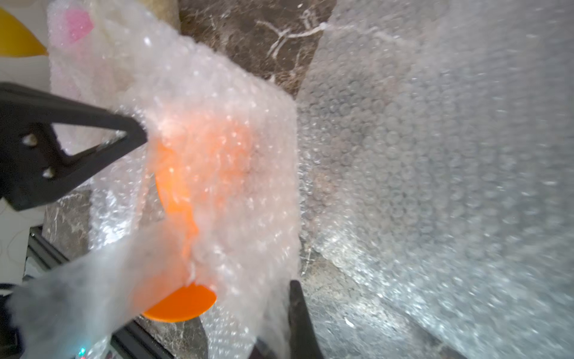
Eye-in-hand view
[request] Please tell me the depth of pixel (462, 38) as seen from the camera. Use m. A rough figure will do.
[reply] The camera is 0.15 m from pixel (462, 38).
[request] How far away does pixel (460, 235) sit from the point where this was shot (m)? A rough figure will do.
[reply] 0.14 m.
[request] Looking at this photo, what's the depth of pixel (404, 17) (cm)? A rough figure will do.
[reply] About 16 cm.
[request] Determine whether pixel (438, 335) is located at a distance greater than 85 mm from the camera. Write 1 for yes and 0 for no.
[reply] 1
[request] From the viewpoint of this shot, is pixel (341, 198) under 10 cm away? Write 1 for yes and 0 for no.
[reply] 0
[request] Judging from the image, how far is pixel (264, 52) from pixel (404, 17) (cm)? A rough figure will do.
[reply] Just about 14 cm.
